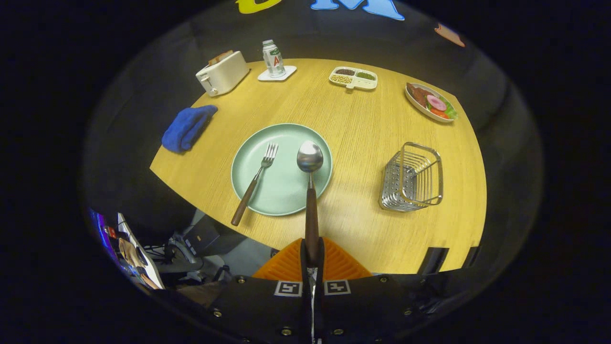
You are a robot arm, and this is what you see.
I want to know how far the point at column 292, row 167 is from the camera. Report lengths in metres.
0.298 metres
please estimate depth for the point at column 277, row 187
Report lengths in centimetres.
28.8 centimetres
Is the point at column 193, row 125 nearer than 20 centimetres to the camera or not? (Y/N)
N
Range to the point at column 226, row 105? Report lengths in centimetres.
40.8 centimetres
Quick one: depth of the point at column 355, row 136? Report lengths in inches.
12.4 inches
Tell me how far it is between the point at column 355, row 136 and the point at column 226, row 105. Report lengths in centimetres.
41.8 centimetres
